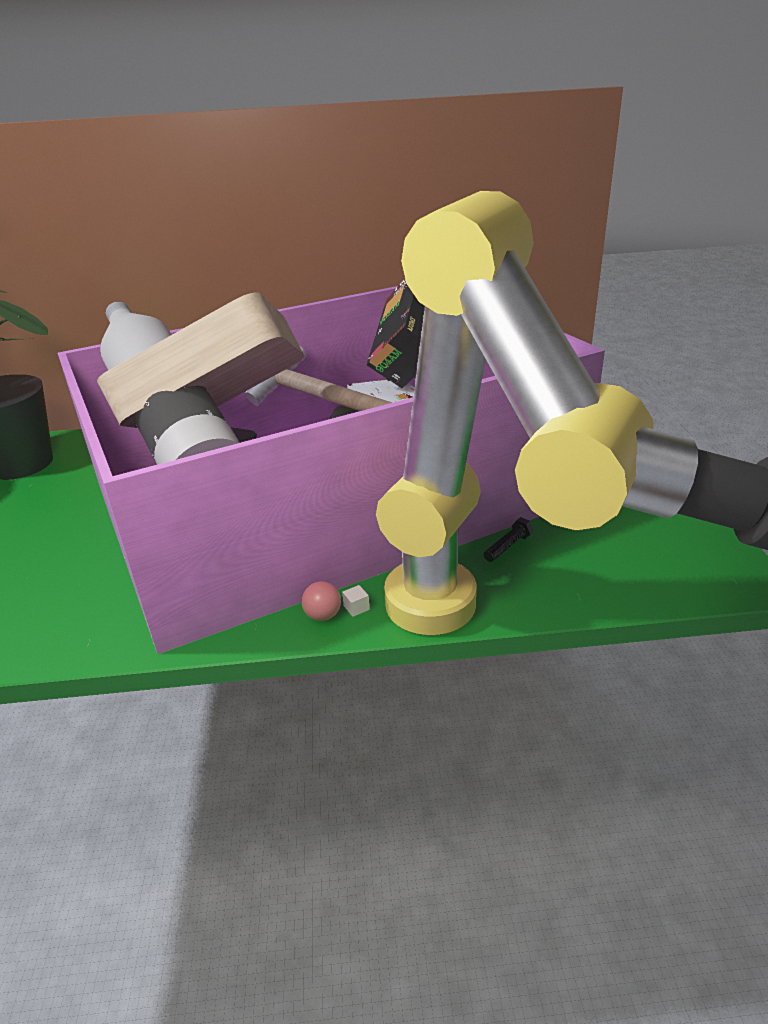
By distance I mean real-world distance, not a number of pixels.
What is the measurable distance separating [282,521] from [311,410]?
0.439 m

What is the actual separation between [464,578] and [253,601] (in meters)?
0.242

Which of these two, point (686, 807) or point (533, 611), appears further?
point (686, 807)

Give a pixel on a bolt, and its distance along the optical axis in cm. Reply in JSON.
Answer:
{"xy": [509, 539], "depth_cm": 88.5}

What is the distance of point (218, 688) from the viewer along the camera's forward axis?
6.043 ft

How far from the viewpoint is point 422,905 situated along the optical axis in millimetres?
1353

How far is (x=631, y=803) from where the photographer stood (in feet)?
4.959

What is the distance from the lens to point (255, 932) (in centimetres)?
132.6

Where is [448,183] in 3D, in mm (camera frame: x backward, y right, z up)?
(-1237, 114, 581)

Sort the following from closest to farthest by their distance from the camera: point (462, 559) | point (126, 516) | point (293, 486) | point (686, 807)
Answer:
point (126, 516), point (293, 486), point (462, 559), point (686, 807)

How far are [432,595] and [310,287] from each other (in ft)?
2.545

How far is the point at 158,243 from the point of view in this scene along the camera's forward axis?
1250 mm

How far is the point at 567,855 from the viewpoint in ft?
4.666

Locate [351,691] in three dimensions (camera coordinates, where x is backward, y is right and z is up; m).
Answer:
(-1.812, -0.084, -0.465)

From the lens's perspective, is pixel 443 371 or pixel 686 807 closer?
pixel 443 371

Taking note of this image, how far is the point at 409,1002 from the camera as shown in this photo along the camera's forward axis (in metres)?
1.217

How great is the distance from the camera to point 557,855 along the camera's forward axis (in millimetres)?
1423

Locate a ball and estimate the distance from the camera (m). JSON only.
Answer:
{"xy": [321, 601], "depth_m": 0.775}

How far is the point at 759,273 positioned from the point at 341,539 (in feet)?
16.233
